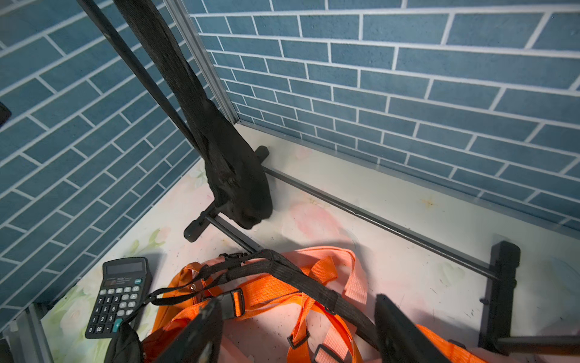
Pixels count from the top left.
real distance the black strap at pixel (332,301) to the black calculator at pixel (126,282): 0.454 m
